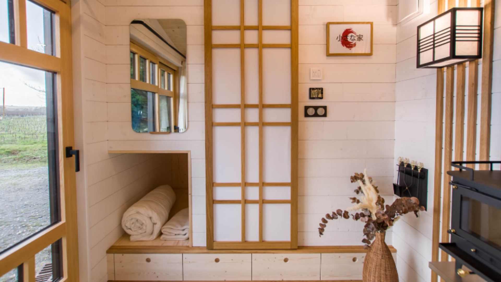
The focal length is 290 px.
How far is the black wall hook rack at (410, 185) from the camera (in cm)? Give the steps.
Opposite edges: (425, 168), (425, 208)
Actual span: about 27.7 cm
Apparent span = 208 - 168 = 40 px
Distance = focal length * actual span / apparent span = 290 * 27.7 / 40 = 200.8 cm
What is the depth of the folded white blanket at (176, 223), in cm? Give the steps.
Opposite edges: (183, 208), (183, 240)
Actual span: about 25.8 cm
Apparent span = 240 - 208 = 32 px
Distance = focal length * actual span / apparent span = 290 * 25.8 / 32 = 233.8 cm
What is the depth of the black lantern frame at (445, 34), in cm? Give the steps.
Opposite edges: (417, 37), (482, 37)
Actual span: about 30.9 cm
Apparent span = 482 - 417 = 65 px
Distance = focal length * actual span / apparent span = 290 * 30.9 / 65 = 137.9 cm
